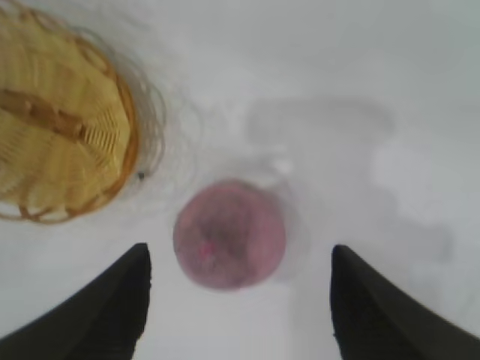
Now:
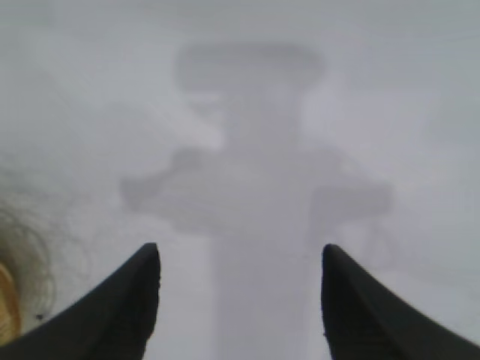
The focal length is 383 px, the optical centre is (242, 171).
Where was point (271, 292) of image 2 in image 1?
[380, 208]
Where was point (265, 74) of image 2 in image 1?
out of view
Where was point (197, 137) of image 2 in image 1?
[342, 23]
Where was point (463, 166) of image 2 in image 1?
out of view
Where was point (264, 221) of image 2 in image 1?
[392, 127]
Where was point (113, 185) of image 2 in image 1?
[243, 58]
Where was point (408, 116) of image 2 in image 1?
out of view
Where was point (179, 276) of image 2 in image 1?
[284, 167]
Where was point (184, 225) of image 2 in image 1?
[303, 114]
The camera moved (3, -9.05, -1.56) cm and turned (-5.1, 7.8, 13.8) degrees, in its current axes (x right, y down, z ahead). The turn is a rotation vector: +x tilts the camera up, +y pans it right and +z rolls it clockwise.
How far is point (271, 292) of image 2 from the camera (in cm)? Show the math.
Same point in image 1: (380, 208)
Lens distortion: small
Without the rotation = (380, 208) rotated by (5.1, -7.8, -13.8) degrees = (324, 147)
Shift in y = 147 - 292 = -145 px
Pixels from centre = 147 - 171 = -24 px
Depth = (focal length · move down - pixels from centre · move ahead) / shift = (383 · (-9.05) - (-24) · (-1.56)) / (-145) = (-3466.15 - 37.44) / (-145) = -3503.59 / (-145) = 24.2 cm
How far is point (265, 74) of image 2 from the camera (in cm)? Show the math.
Same point in image 1: out of view, so can't triangulate
Estimated depth ≈ 22.6 cm
